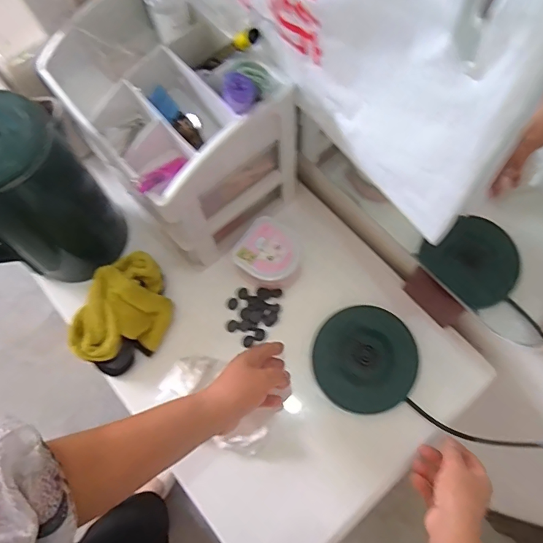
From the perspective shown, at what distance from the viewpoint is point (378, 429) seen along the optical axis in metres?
0.568

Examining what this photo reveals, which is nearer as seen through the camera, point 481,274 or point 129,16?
point 129,16

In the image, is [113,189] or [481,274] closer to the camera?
[481,274]

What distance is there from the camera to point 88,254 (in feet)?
2.243

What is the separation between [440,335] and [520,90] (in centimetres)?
43.2

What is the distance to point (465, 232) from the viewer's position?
62.4 cm

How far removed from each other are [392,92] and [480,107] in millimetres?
91

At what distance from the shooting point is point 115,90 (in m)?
0.523

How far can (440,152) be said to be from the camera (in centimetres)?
33.9

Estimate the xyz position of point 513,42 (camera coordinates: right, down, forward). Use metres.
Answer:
(0.134, -0.126, 0.239)

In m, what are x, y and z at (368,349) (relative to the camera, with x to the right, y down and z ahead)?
(0.129, 0.103, 0.585)

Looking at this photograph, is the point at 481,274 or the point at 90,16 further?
the point at 481,274

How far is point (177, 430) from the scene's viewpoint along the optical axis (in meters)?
0.423

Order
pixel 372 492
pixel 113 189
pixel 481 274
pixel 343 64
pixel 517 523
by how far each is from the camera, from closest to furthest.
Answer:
1. pixel 343 64
2. pixel 372 492
3. pixel 481 274
4. pixel 113 189
5. pixel 517 523

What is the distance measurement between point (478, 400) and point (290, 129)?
424 mm

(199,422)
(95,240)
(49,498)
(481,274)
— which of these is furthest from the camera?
(95,240)

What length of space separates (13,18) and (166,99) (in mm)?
222

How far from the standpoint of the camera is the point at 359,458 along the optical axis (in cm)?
56.1

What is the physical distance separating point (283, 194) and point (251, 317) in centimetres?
19.5

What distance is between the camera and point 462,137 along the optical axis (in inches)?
12.23

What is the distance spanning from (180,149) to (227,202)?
95mm

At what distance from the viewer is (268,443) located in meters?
0.573

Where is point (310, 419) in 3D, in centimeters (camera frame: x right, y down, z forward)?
(5.1, 19.4, 58.3)
